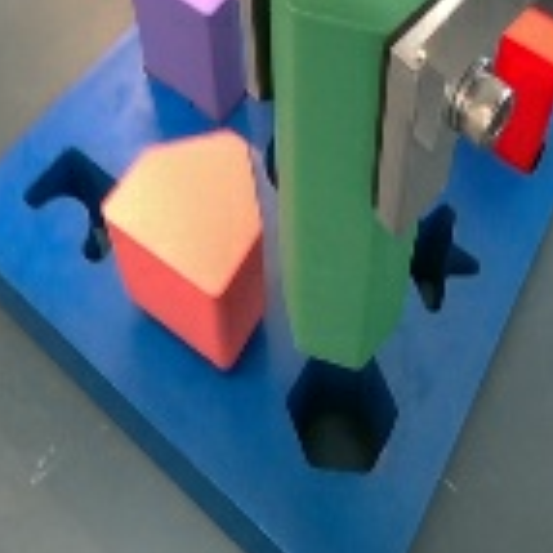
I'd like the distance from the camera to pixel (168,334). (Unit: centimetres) Roughly 25.5 cm.
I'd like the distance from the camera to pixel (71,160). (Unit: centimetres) Roughly 30.3 cm.
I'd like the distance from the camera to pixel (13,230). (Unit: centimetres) Roughly 27.9 cm.
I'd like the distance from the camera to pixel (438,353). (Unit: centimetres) Roughly 24.8 cm.
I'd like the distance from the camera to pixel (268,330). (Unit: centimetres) Roughly 25.4 cm.
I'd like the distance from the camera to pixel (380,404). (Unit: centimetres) Roughly 25.8 cm.
